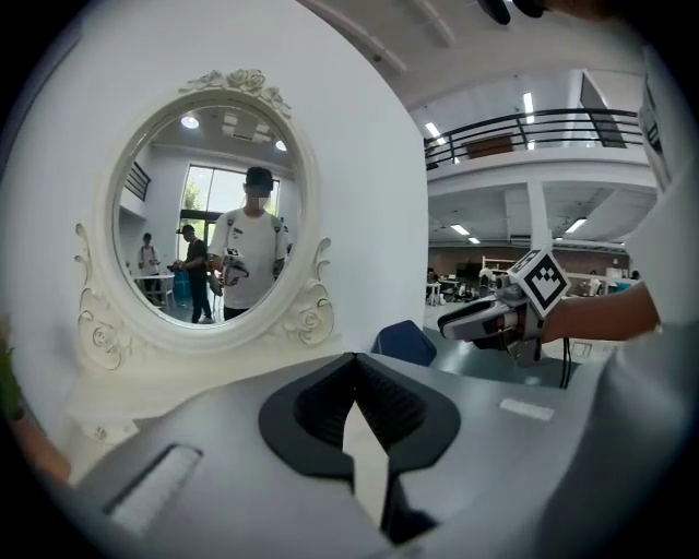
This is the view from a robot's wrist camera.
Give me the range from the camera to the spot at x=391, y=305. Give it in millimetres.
735 millimetres
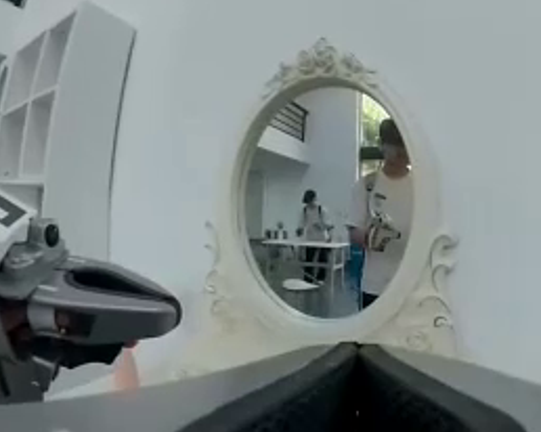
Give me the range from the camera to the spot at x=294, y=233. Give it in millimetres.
788 millimetres
